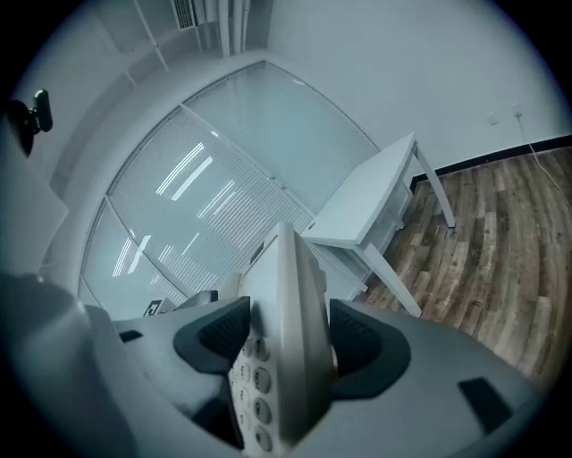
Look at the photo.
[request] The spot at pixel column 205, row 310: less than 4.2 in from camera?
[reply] Yes
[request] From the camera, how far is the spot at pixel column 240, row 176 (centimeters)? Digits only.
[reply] 94.2
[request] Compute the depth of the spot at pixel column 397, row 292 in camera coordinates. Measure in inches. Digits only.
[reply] 18.8
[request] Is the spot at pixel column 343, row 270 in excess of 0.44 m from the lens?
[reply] Yes
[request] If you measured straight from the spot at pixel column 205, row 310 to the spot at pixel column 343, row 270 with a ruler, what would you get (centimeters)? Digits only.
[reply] 110.4
